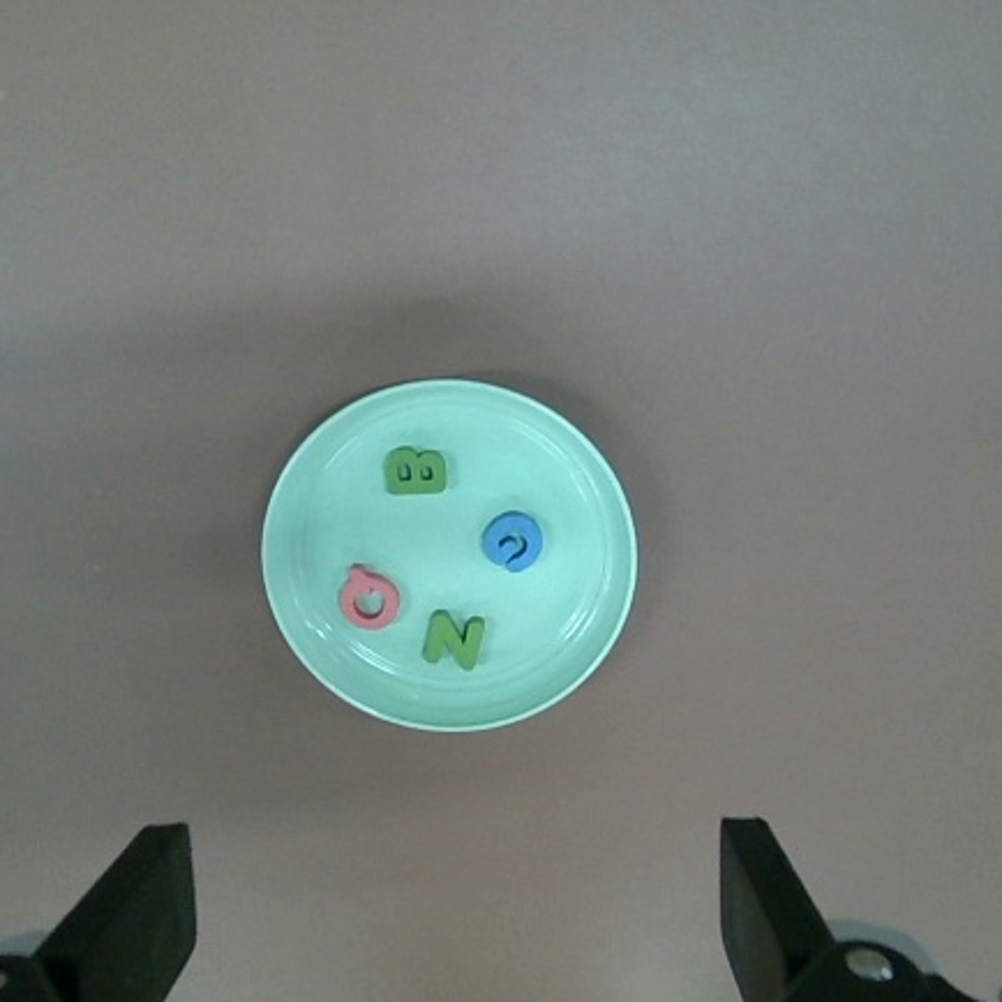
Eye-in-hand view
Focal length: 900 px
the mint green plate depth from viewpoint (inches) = 19.1
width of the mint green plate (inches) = 7.8
